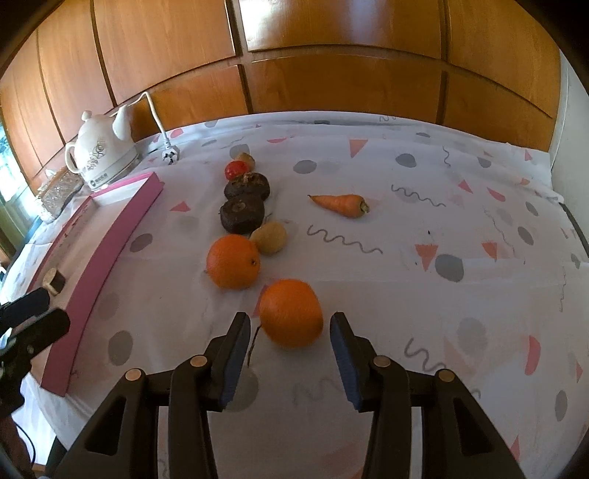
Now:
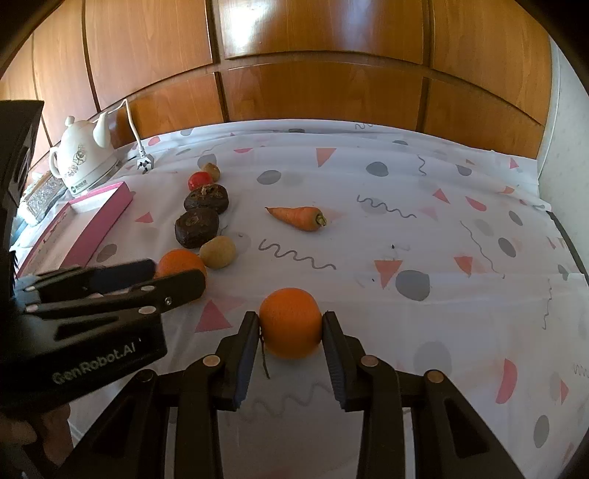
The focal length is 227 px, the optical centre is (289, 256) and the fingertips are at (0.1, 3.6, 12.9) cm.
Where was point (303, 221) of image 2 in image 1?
[349, 208]
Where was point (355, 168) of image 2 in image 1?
[385, 159]
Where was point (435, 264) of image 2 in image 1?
[466, 249]
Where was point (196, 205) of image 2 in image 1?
[238, 192]
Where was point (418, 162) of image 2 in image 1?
[443, 154]
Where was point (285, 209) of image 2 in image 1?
[329, 196]
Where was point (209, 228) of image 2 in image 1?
[257, 214]
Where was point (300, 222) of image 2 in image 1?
[346, 209]
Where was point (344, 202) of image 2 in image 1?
[380, 190]
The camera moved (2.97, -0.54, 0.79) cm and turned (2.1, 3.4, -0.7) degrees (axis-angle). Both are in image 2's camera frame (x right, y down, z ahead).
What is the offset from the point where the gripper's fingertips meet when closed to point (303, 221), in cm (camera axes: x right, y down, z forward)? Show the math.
Match in image 1: (349, 208)
Lens distortion: small
Corrected for the turn = (349, 208) rotated by (-2.1, -3.4, 0.7) degrees = (335, 218)
Parallax in x = 335 - 303 = 32 px
Pixels from centre = 335 - 289 = 46 px
Depth = (focal length × move right - pixels from centre × move ahead) / parallax = (227 × 2.97 - 46 × 0.79) / 32 = (674.19 - 36.34) / 32 = 637.85 / 32 = 19.9 cm
Right of the camera = (x - centre x) × depth / focal length = (303 - 289) × 19.9 / 227 = 1.2 cm
Down from the camera = (y - centre y) × depth / focal length = (221 - 256) × 19.9 / 227 = -3.1 cm
From the fingertips = (right, down, depth) - fingertips = (1.2, -3.1, 19.9) - (0.1, 3.6, 12.9) = (1.1, -6.7, 7.0) cm
Is that point where the fingertips would close? no
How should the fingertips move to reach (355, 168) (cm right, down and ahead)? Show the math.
Match in image 1: (385, 159)
Lens distortion: too large to triangulate
Depth by eye ≈ 26.3 cm
Right of the camera ≈ 8.3 cm
Down from the camera ≈ -11.1 cm
From the fingertips = (right, down, depth) - fingertips = (8.3, -11.1, 26.3) - (0.1, 3.6, 12.9) = (8.2, -14.7, 13.4) cm
Is that point where the fingertips would close? no
